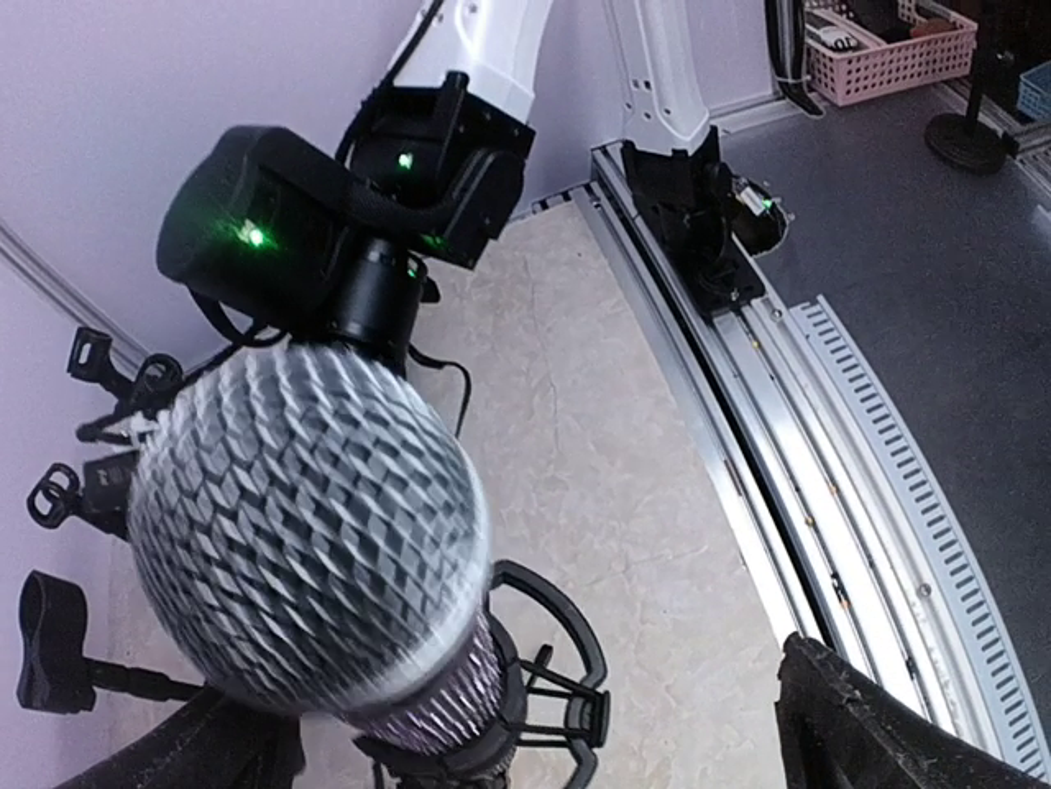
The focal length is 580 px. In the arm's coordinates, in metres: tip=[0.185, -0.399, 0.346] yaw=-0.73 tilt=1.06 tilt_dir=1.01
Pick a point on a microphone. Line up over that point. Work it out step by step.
Microphone: pixel (307, 516)
Spot straight below the gripper: (534, 683)
Gap right in the image ≈ -0.007 m
Gap up in the image ≈ 0.011 m
Image right, in the arm's axes = (cos(yaw), sin(yaw)) = (cos(-0.73), sin(-0.73)) = (0.745, -0.667)
Image up, in the arm's axes = (-sin(yaw), cos(yaw)) = (0.667, 0.745)
Move = gap right × image right + gap up × image up = -0.007 × (0.745, -0.667) + 0.011 × (0.667, 0.745) = (0.002, 0.013) m
Goal = tip + move = (0.185, -0.399) + (0.002, 0.013) = (0.187, -0.386) m
Length of the move = √(0.002² + 0.013²) = 0.013 m
Lined up to begin with (within 0.02 m)? 0.013 < 0.02, so yes
